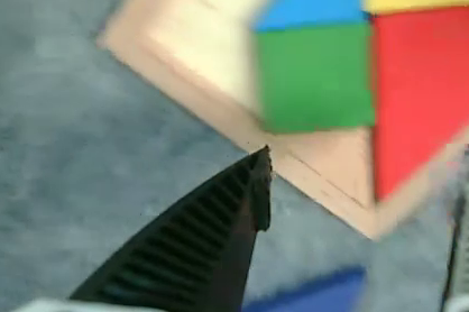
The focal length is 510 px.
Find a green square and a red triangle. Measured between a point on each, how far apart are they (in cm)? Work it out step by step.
Green square: pixel (313, 70), depth ~ 15.9 cm
Red triangle: pixel (445, 62), depth ~ 15.6 cm
Gap in the image plane ~ 4.0 cm
Depth gap = 15.9 - 15.6 = 0.3 cm
Distance = sqrt(gap in the image plane**2 + depth gap**2) = sqrt(4.0**2 + 0.3**2) = 4.0 cm
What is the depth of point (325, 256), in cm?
20.1
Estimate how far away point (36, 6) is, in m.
0.17
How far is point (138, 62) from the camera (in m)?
0.16
